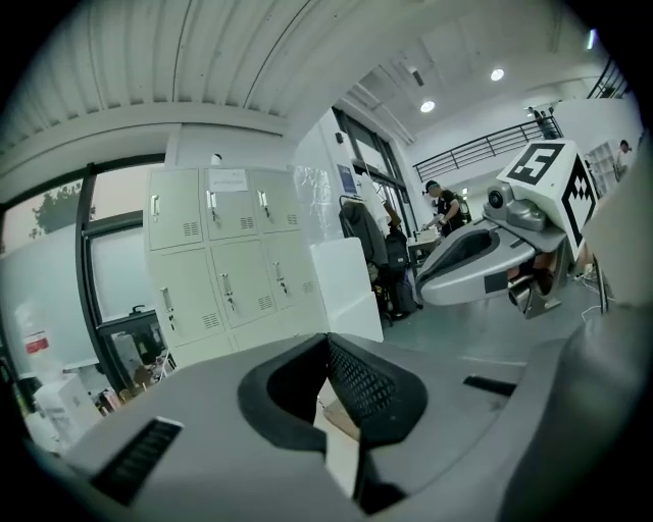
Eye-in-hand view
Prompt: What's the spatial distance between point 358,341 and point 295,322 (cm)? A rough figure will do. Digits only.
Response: 95

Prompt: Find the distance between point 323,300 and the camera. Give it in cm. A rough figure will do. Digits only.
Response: 110

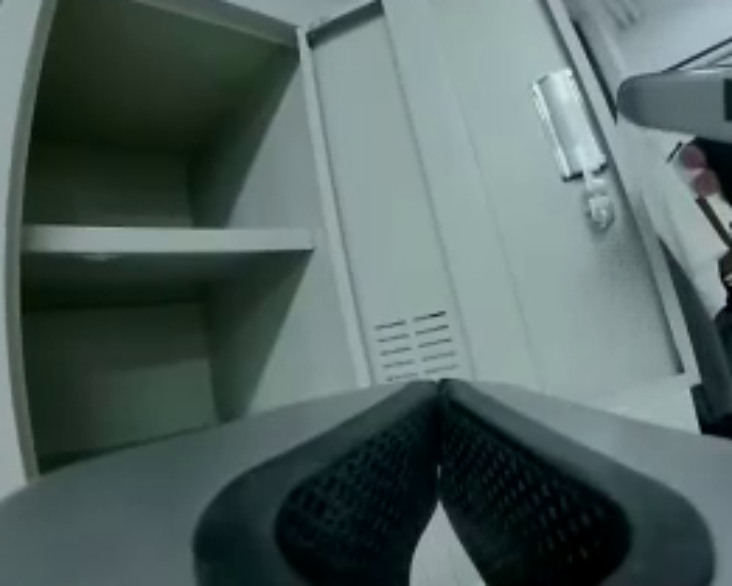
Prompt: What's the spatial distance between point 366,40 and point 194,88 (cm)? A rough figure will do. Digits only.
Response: 25

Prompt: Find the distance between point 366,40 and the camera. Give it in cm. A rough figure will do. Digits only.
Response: 38

